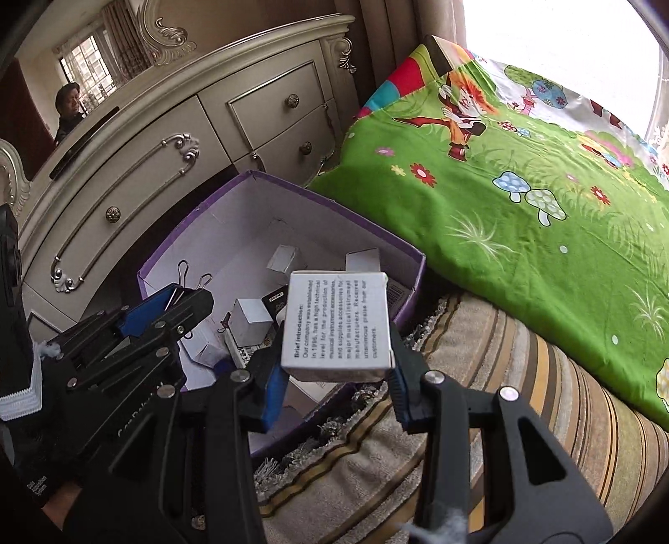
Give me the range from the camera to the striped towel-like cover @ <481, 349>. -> Along the camera's viewing axis, the striped towel-like cover @ <481, 349> is 13.8 cm out.
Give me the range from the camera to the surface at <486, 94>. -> Along the camera's viewing axis, the surface at <486, 94> is 38.5 cm out.
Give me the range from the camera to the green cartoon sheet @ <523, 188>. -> Along the camera's viewing axis, the green cartoon sheet @ <523, 188> is 24.3 cm out.
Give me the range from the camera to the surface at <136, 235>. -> Along the camera's viewing axis, the surface at <136, 235> is 34.7 cm out.
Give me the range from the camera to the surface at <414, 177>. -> Along the camera's viewing axis, the surface at <414, 177> is 25.7 cm out.
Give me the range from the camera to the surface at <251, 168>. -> Along the camera's viewing axis, the surface at <251, 168> is 43.4 cm out.
